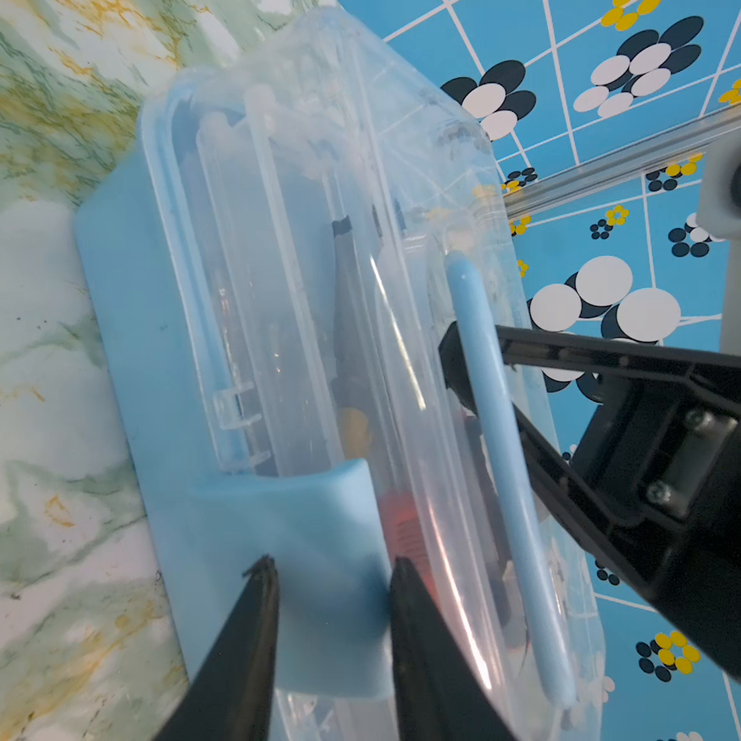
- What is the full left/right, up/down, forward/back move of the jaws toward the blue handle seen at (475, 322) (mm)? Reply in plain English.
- Looks like 39 mm right, 41 mm up and 39 mm forward.
